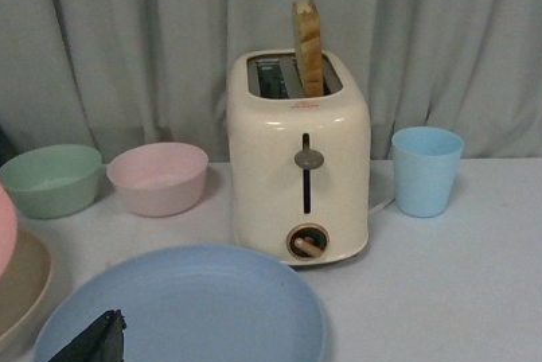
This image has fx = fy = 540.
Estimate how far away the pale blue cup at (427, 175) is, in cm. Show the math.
Physical size: about 10.4 cm
Edge pixels: (427, 127), (427, 217)
Apparent size = 217 - 127 = 90 px
Depth = focal length * physical size / apparent size = 540 * 10.4 / 90 = 62.4 cm
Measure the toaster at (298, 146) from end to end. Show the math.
Physical size: about 18.5 cm
Edge pixels: (298, 77), (298, 264)
Apparent size = 264 - 77 = 187 px
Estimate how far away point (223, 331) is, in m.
0.45
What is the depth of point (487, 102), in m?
0.67
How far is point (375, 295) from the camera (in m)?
0.49
